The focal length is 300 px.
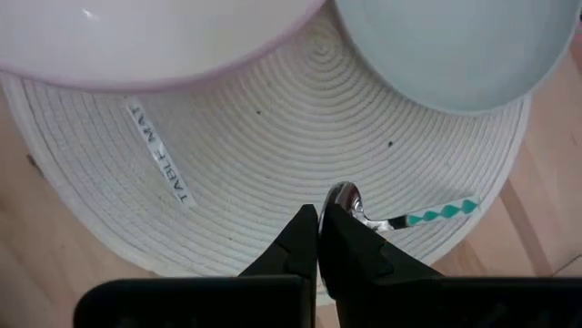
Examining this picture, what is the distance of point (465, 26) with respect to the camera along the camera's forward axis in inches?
8.71

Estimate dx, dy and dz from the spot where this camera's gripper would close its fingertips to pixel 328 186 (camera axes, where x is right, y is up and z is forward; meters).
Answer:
(0.014, 0.006, 0.097)

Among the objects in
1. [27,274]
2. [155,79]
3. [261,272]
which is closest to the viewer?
[261,272]

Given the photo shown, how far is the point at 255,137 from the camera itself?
19.5cm

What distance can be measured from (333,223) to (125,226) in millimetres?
148

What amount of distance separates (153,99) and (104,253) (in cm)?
9.9

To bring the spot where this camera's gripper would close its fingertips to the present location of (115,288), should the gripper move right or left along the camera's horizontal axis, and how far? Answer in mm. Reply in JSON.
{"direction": "left", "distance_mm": 32}

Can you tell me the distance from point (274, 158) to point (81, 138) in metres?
0.116

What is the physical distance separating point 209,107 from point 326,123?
0.079m

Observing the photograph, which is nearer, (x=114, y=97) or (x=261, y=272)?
(x=261, y=272)

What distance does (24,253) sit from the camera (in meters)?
0.170

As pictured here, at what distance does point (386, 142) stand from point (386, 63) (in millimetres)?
55

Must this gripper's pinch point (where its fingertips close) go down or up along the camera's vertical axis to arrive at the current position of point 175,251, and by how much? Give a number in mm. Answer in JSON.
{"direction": "down", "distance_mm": 35}

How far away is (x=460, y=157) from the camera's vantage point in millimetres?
227

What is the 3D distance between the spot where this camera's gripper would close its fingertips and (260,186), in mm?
93

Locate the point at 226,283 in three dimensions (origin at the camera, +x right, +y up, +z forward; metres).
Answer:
(-0.008, -0.014, 0.035)

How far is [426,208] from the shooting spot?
8.74 inches

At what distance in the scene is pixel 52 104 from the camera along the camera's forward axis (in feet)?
0.553

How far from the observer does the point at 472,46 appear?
0.222 meters

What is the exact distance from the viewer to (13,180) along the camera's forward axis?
0.167m

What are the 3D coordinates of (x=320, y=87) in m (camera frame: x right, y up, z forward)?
(0.019, 0.055, 0.203)

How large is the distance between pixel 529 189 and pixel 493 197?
38 millimetres

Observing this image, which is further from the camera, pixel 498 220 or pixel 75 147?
pixel 498 220

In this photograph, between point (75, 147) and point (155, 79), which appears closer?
point (155, 79)

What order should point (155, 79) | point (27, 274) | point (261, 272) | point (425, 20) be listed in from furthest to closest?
point (425, 20), point (27, 274), point (155, 79), point (261, 272)

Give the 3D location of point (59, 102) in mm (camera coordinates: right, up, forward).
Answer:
(-136, 38, 169)

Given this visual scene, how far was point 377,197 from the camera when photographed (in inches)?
8.42
